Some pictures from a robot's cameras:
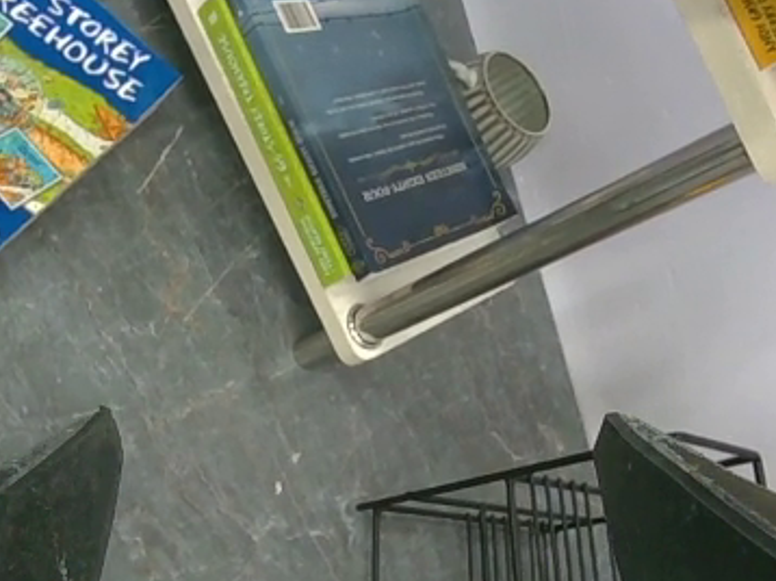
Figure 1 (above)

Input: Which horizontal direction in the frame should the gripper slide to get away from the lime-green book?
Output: Right
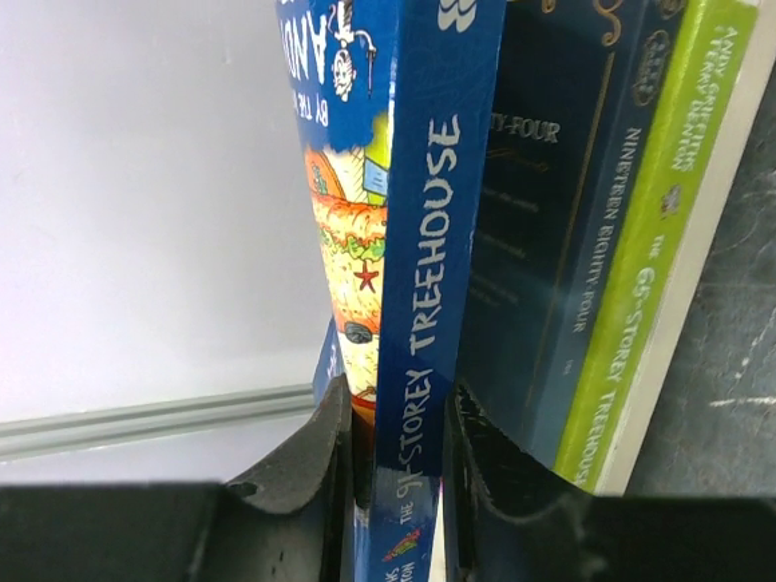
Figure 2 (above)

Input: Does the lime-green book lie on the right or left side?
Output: Right
